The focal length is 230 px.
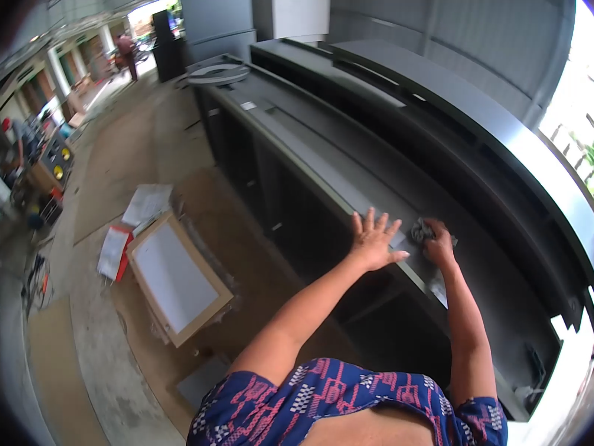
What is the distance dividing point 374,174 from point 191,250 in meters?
0.933

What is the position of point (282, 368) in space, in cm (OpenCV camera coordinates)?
(-2.1, 20.6, 27.5)

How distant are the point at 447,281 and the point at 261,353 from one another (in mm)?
386

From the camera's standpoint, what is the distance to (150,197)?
1.487 metres

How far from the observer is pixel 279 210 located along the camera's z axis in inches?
44.29

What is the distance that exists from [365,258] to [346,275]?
52 millimetres

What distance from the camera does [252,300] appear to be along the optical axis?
1.297 metres

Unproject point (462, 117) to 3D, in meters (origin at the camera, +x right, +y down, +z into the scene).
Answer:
(0.449, -0.281, 0.445)

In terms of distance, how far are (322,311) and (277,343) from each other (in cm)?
11.3

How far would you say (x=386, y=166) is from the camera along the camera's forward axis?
2.073ft

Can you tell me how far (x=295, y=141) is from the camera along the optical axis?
707 millimetres

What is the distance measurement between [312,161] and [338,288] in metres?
0.393

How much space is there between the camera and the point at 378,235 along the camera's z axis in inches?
18.46

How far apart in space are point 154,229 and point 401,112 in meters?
1.353

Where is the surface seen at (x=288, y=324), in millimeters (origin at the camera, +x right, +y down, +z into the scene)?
(-14, 163, 340)

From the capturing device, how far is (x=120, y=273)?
140.9 centimetres

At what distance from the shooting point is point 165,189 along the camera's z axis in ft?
4.927

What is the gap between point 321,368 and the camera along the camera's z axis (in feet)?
0.887
